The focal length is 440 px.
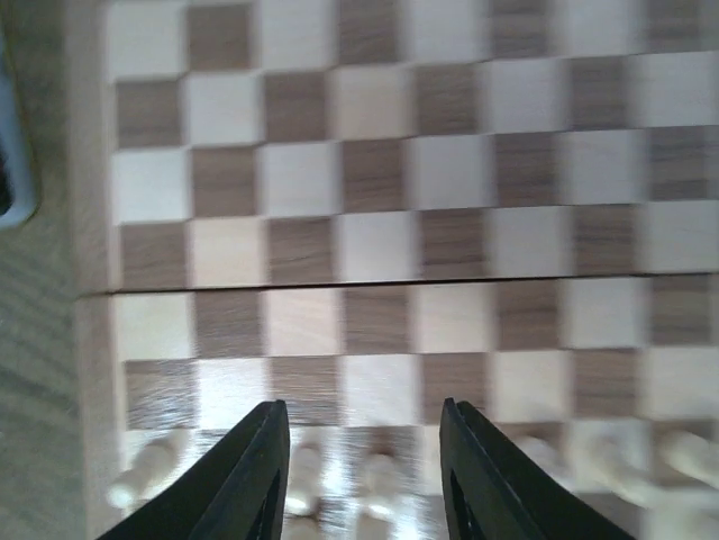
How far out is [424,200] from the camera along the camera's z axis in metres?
0.177

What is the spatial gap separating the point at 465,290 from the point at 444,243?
0.021m

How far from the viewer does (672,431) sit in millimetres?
176

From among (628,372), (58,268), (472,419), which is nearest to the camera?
(472,419)

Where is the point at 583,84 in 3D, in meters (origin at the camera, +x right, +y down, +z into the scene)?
(0.091, -0.074, 0.175)

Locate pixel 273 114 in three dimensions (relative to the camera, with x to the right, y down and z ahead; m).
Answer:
(-0.034, -0.064, 0.179)

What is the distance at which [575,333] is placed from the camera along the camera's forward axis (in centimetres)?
17.6

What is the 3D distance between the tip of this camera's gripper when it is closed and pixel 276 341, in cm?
9.2

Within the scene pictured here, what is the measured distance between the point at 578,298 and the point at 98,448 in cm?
20.9

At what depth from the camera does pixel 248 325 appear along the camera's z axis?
180 mm

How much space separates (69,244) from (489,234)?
19.4cm

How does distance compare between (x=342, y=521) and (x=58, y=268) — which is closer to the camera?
(x=342, y=521)

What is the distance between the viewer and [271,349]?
0.180 metres

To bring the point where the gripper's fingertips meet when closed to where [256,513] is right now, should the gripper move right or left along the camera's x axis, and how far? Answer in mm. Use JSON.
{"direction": "left", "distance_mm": 19}

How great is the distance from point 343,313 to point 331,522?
0.290ft

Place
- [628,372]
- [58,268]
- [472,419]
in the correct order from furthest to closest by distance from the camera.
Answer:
[58,268], [628,372], [472,419]

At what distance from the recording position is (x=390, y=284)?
0.178 meters

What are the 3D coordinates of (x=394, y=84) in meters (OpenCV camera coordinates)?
(0.015, -0.075, 0.177)

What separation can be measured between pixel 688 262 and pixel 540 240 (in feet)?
0.196

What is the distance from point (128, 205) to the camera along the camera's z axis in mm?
181

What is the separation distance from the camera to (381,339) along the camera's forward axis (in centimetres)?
17.9

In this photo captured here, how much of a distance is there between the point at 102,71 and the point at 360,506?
8.30 inches

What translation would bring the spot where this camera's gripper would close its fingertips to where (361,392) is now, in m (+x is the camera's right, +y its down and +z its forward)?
(0.000, 0.016, 0.085)

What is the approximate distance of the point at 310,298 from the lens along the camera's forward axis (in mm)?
179

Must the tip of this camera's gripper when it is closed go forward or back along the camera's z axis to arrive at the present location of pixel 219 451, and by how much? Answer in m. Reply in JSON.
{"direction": "back", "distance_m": 0.027}

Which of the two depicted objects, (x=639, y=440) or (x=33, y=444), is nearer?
(x=639, y=440)

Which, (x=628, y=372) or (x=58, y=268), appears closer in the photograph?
(x=628, y=372)
